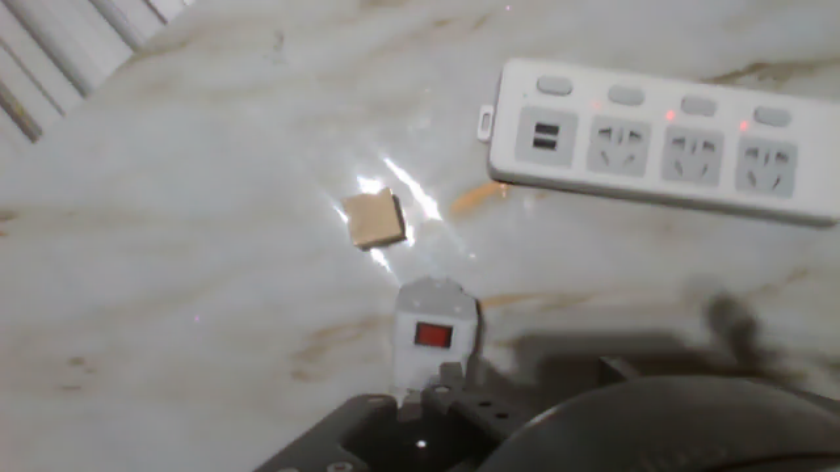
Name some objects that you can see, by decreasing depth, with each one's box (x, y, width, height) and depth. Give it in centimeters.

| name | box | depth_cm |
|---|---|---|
| wooden block | [343, 187, 61, 62] | 35.0 |
| white power strip | [478, 59, 362, 165] | 34.7 |

